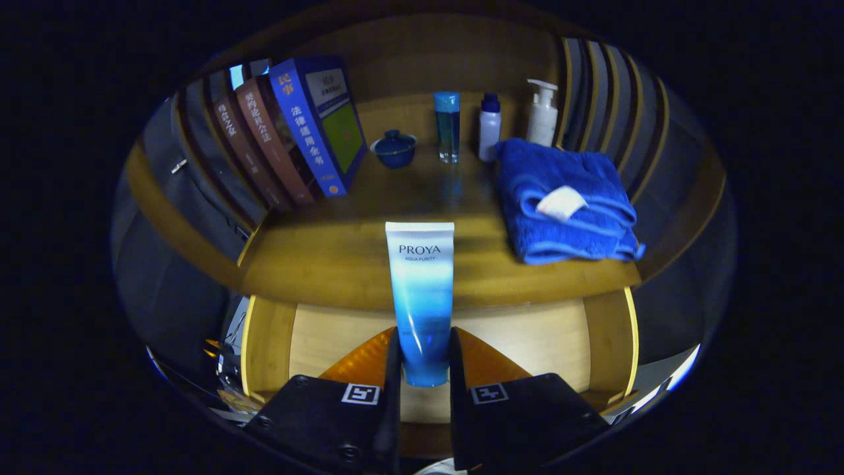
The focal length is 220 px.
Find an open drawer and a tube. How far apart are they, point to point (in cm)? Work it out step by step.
Open drawer: pixel (528, 336), depth ≈ 26.4 cm
Tube: pixel (421, 289), depth ≈ 11.2 cm
Offset across the image ≈ 19.7 cm
Depth offset = 26.4 - 11.2 = 15.2 cm
Straight-line distance = sqrt(offset across the image^2 + depth offset^2) = sqrt(19.7^2 + 15.2^2) = 24.9 cm
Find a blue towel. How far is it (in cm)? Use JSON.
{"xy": [564, 198], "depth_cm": 16.9}
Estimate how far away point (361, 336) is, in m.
0.29
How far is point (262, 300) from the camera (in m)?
0.24
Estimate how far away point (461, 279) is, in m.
0.21
